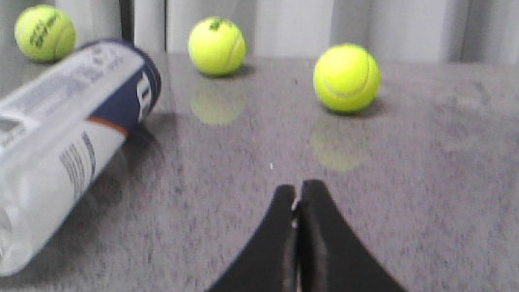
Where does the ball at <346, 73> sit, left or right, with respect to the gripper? right
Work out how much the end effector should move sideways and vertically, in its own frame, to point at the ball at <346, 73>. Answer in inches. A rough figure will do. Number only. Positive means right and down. (2, 3)
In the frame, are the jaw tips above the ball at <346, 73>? no
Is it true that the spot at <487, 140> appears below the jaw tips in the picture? no
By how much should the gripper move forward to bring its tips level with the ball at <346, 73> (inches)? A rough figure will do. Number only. 13
